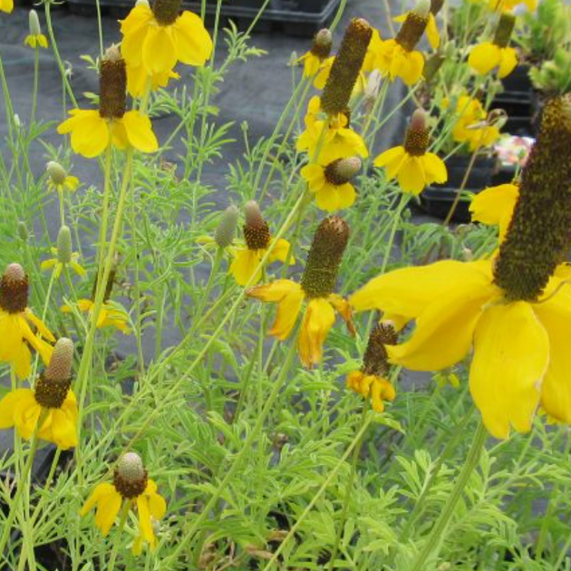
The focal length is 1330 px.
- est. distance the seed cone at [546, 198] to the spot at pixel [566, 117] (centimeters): 1.3
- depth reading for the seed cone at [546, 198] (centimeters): 20.7
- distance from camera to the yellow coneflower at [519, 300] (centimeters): 21.9
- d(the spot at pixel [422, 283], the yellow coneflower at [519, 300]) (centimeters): 1.6
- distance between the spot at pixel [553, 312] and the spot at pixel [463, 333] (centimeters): 1.5
